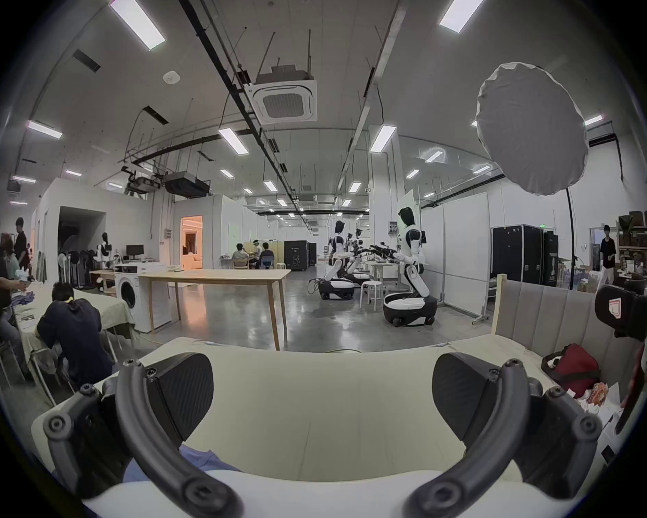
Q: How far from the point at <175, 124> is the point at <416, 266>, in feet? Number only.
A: 24
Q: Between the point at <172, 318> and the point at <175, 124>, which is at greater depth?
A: point at <175, 124>
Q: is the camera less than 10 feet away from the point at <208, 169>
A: nope
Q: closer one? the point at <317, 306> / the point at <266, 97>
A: point at <266, 97>
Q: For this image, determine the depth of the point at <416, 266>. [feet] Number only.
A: 8
